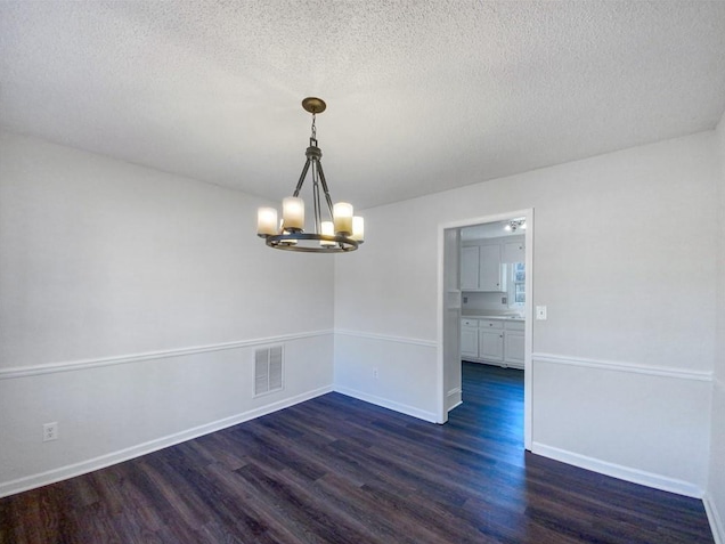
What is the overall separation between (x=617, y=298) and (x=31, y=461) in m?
4.58

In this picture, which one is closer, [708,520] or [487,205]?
[708,520]

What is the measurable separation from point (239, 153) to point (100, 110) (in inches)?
35.2

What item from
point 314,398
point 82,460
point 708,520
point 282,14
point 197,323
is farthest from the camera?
point 314,398

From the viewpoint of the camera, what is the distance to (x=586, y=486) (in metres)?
2.40

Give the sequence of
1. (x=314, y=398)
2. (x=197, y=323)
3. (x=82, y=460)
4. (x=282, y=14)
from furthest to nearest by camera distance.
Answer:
(x=314, y=398)
(x=197, y=323)
(x=82, y=460)
(x=282, y=14)

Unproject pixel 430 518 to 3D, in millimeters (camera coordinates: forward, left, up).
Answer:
(2073, -438, -1594)

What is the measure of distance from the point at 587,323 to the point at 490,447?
141 centimetres

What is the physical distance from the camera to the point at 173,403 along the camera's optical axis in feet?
9.98

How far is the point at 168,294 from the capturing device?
304 centimetres

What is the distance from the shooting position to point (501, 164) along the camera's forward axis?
2859mm

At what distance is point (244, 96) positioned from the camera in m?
1.86

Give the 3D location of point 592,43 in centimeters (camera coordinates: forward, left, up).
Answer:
(146, -104, 103)

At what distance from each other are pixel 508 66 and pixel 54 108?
2.69 metres

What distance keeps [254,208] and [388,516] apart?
3.20 metres

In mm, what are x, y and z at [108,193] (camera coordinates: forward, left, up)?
(2721, 2161, 669)

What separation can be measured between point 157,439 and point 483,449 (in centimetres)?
298

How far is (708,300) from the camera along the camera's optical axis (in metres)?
2.23

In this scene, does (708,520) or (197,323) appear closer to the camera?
(708,520)

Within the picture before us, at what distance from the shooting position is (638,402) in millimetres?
2438

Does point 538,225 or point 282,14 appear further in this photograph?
point 538,225

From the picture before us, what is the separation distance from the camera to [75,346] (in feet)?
8.29

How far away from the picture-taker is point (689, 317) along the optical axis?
228 cm
